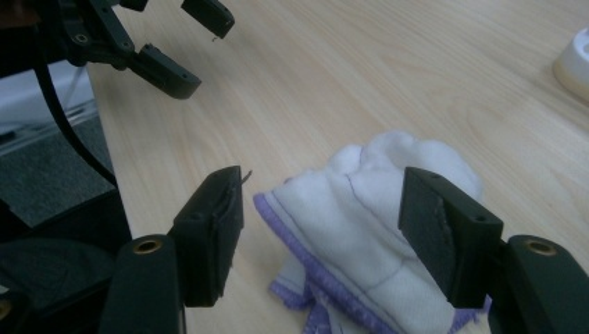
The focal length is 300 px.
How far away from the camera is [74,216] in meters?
0.368

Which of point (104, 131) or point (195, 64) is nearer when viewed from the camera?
point (104, 131)

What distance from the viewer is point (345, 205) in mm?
143

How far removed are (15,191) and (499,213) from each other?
1.215 meters

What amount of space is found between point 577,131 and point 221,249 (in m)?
0.268

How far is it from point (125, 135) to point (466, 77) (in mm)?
282

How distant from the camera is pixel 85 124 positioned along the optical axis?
1.062 metres

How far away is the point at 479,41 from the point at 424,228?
272 mm

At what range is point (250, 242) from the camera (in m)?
0.183

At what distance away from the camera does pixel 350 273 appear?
0.455 ft

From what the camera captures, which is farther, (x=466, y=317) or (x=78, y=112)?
(x=78, y=112)

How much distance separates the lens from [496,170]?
0.202m

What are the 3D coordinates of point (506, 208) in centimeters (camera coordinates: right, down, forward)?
(13.2, 2.6, 18.7)

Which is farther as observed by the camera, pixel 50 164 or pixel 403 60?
pixel 50 164

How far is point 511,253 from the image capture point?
0.064m

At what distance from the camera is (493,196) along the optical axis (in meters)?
0.191

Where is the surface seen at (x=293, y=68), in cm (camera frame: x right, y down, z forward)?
(0.0, -8.7, 27.0)

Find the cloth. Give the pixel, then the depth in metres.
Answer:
(361,209), 0.140 metres
